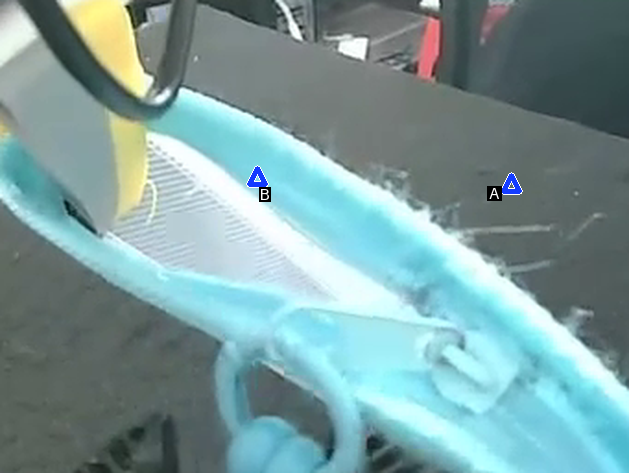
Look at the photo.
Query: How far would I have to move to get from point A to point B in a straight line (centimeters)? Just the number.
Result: 29.5
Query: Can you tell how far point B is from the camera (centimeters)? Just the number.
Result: 17.3
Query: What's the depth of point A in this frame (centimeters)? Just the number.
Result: 44.5
